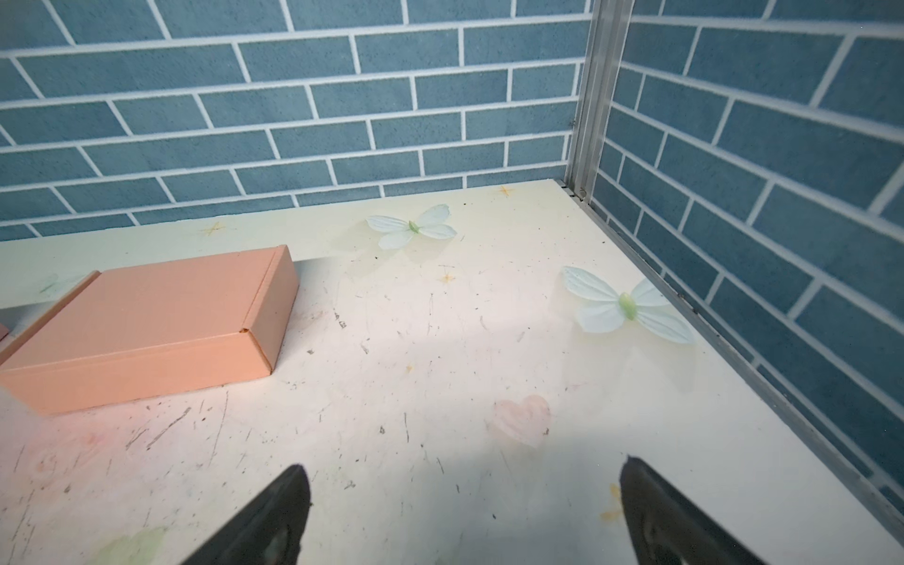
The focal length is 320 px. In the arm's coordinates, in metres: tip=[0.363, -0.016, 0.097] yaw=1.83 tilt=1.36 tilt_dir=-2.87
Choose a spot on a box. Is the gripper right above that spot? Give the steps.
Box: pixel (177, 326)
Going straight down, the gripper lands: below the picture
Gap right in the picture ~ -0.192 m
Gap up in the picture ~ 0.117 m
Picture right, in the arm's axes = (cos(yaw), sin(yaw)) = (cos(1.83), sin(1.83)) = (-0.256, 0.967)
Picture up, in the arm's axes = (-sin(yaw), cos(yaw)) = (-0.967, -0.256)
Move = gap right * picture right + gap up * picture up = -0.192 * (-0.256, 0.967) + 0.117 * (-0.967, -0.256) = (-0.064, -0.216) m
Goal = tip + move = (0.363, -0.016) + (-0.064, -0.216) = (0.299, -0.232) m
Length of the move = sqrt((-0.064)**2 + (-0.216)**2) = 0.225 m
Lined up (within 0.02 m)? 0.225 >= 0.02, so no
